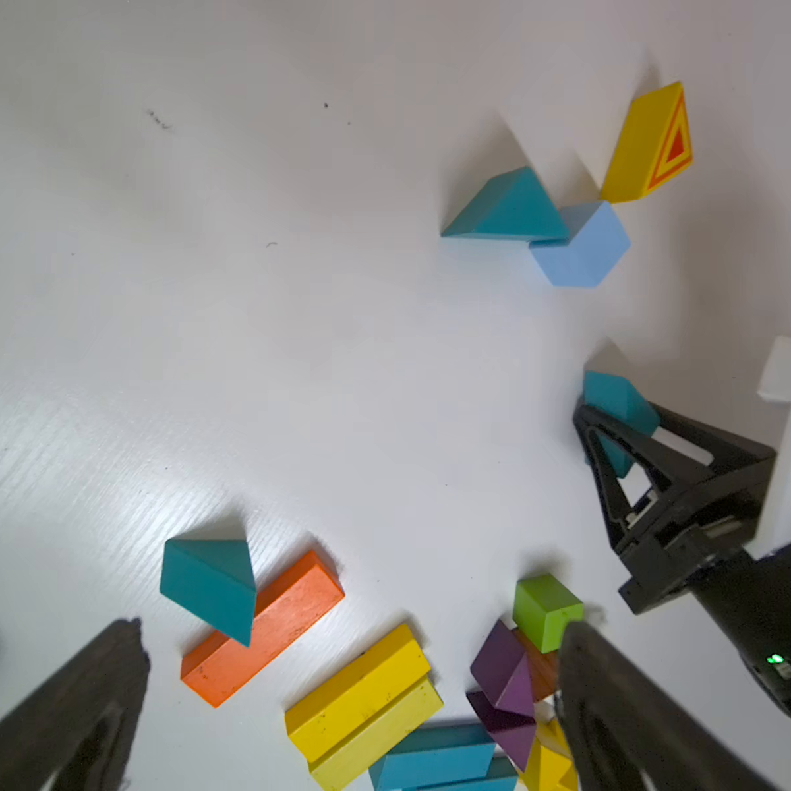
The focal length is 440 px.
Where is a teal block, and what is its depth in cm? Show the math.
Position in the image: (508, 209)
Edge pixels: (505, 239), (508, 172)
Size in pixels = √((508 - 505)² + (239 - 172)²) = 67 px
Physical size ≈ 3.2 cm
Distance = focal length × physical size / size in pixels = 440 × 3.2 / 67 = 21.0 cm
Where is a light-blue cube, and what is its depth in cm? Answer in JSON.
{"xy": [579, 259], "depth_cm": 22.2}
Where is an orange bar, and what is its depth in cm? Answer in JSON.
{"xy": [218, 668], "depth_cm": 23.1}
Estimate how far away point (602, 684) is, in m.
0.08
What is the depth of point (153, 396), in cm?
20.3
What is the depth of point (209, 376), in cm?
20.8
